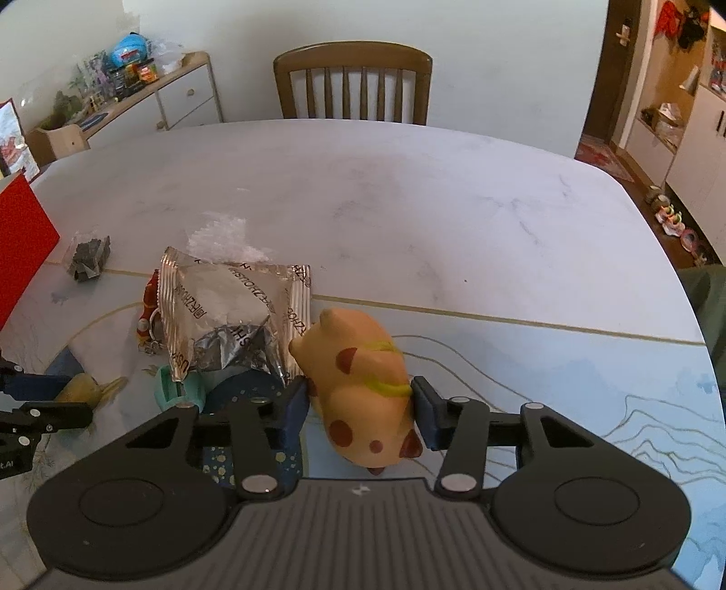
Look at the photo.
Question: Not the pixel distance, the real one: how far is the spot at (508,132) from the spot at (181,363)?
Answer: 1.116 metres

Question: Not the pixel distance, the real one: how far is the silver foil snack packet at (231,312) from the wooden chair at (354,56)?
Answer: 0.868 metres

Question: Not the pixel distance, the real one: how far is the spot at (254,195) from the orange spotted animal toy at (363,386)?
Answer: 0.238 metres

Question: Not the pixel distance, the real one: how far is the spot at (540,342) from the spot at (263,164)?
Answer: 0.307 metres

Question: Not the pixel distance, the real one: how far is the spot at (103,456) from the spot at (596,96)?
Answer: 2.982 metres

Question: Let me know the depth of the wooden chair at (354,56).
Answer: 0.729 metres

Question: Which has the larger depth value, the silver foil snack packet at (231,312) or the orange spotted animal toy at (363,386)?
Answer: the silver foil snack packet

